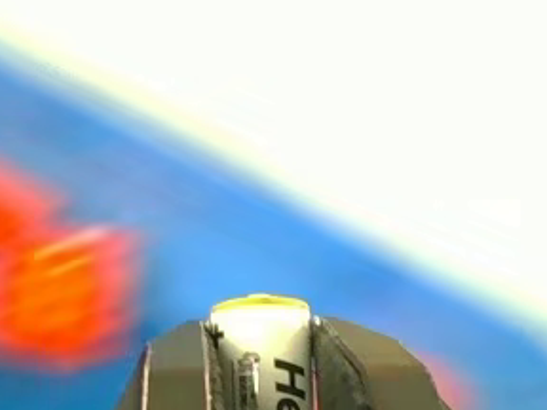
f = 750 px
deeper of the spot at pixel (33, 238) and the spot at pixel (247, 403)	the spot at pixel (33, 238)
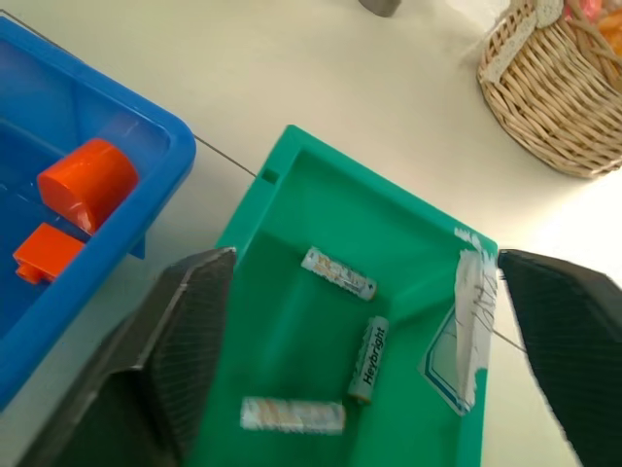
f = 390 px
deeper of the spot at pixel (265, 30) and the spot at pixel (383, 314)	the spot at pixel (265, 30)
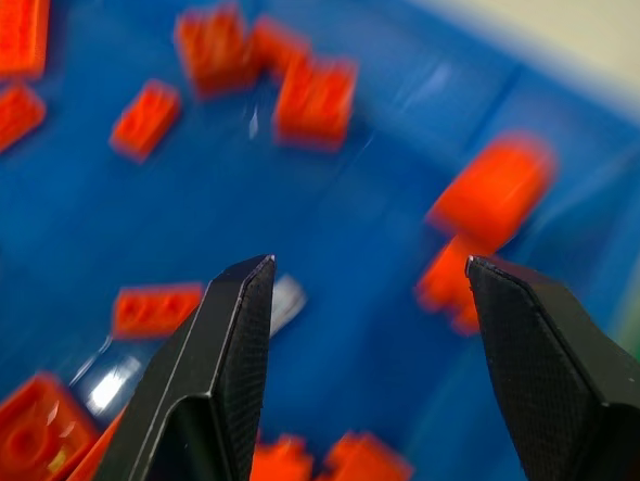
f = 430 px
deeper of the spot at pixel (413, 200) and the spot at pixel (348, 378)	the spot at pixel (413, 200)
